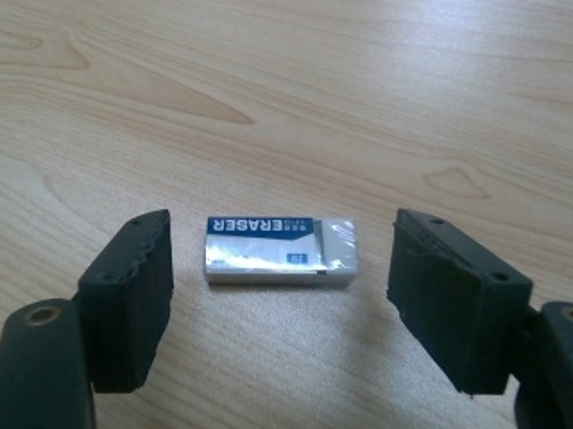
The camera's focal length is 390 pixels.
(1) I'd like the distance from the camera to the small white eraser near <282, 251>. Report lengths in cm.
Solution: Roughly 10.7 centimetres
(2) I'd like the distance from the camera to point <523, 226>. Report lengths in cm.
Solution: Roughly 13.3 centimetres
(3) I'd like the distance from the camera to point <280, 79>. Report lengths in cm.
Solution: Roughly 15.2 centimetres
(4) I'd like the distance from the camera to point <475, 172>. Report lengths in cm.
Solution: Roughly 14.1 centimetres
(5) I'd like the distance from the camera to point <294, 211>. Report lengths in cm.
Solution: Roughly 12.9 centimetres
